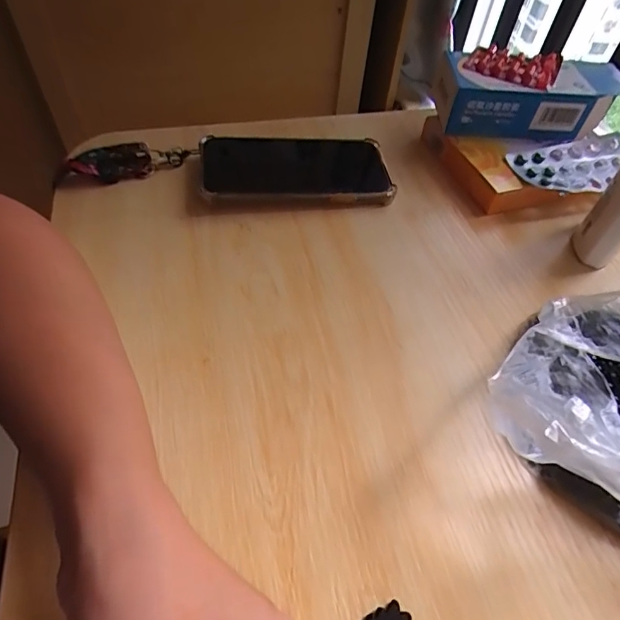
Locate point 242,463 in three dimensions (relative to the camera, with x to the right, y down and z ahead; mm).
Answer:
(-36, 82, 238)

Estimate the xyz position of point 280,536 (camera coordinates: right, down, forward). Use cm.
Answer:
(-1.5, 11.0, 21.6)

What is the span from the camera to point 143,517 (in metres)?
0.155

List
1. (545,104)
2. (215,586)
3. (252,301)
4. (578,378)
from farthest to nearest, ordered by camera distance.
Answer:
(545,104) > (252,301) > (578,378) > (215,586)

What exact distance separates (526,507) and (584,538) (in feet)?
0.098

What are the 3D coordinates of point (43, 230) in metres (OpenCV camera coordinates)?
(-0.152, -0.046, 0.255)

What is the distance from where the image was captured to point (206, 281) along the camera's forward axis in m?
0.317

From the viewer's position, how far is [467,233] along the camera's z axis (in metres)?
0.367

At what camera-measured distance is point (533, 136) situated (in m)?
0.416

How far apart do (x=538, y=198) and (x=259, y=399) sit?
29.8 cm

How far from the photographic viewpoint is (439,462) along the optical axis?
0.795ft

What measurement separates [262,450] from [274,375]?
0.147 feet

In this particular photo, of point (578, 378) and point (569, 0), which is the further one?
point (569, 0)

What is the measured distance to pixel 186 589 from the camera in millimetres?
144

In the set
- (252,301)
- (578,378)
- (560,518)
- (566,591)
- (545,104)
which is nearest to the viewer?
(566,591)

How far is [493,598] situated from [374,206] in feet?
0.922

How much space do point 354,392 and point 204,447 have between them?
0.300 feet

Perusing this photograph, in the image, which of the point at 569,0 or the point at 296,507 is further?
the point at 569,0

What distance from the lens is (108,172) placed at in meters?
0.378

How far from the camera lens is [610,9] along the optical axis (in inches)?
27.32

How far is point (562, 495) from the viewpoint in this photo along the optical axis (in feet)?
0.770

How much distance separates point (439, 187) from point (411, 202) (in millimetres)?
31

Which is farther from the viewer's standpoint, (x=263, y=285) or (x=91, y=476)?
(x=263, y=285)
